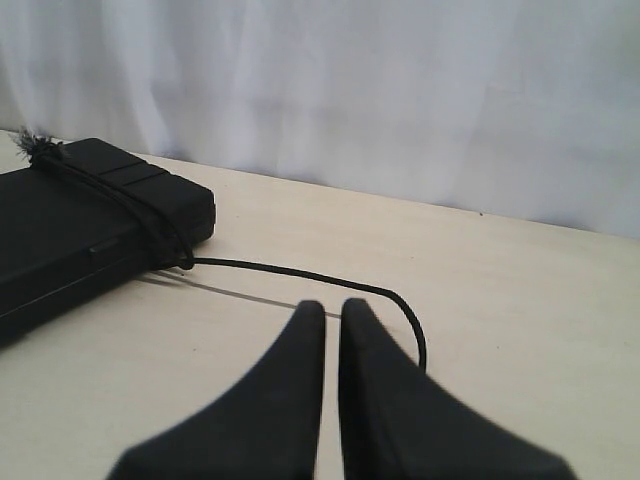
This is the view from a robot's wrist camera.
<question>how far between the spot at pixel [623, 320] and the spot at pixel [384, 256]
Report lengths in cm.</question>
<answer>25.8 cm.</answer>
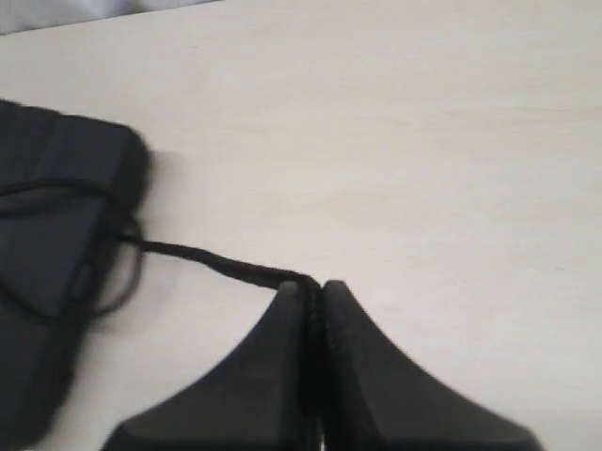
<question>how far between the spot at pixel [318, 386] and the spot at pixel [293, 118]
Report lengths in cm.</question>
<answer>35.3 cm.</answer>
